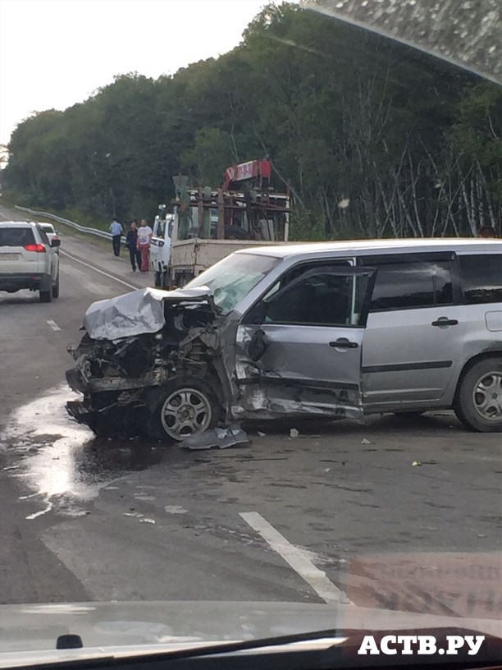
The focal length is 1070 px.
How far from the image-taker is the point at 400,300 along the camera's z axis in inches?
376

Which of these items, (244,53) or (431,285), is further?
(244,53)

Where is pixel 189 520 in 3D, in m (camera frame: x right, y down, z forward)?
(-0.39, 1.16, 6.70)

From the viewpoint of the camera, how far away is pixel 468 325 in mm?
9617

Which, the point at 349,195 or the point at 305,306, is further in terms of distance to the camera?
the point at 349,195

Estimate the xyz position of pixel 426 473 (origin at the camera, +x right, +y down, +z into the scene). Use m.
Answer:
(1.32, 1.04, 8.05)

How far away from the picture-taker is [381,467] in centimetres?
823

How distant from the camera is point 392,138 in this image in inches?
1839

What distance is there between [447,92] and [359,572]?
3766cm

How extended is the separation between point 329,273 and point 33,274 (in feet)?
50.8

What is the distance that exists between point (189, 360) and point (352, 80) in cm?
3945

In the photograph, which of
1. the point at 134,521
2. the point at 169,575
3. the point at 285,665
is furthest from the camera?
the point at 134,521

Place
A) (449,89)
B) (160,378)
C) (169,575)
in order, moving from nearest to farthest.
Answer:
(169,575), (160,378), (449,89)

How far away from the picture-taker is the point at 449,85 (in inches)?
1602

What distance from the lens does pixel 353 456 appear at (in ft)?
28.4

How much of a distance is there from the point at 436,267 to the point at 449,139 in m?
33.2

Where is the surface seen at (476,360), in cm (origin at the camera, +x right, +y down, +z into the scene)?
(204, 23, 970)

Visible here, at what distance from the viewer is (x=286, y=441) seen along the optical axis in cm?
933

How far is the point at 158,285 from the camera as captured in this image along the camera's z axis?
2794 centimetres

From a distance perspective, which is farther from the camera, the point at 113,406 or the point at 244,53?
the point at 244,53

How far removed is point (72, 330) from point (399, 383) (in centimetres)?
1001

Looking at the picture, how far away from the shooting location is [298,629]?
8.70 feet

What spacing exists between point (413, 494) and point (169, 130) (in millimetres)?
71586
